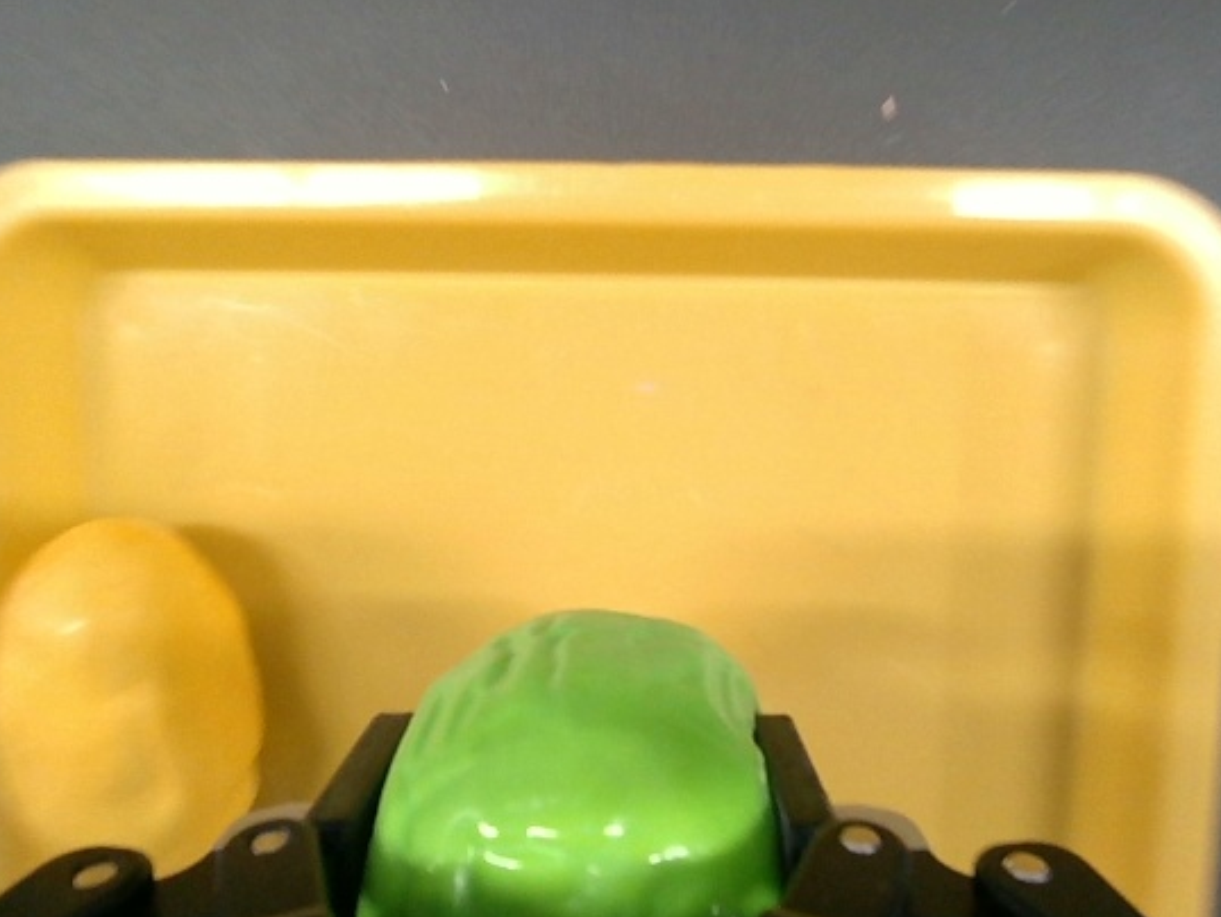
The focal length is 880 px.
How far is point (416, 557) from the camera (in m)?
0.252
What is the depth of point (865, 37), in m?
0.238
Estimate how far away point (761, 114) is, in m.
0.241
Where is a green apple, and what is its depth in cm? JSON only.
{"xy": [575, 806], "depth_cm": 12.2}
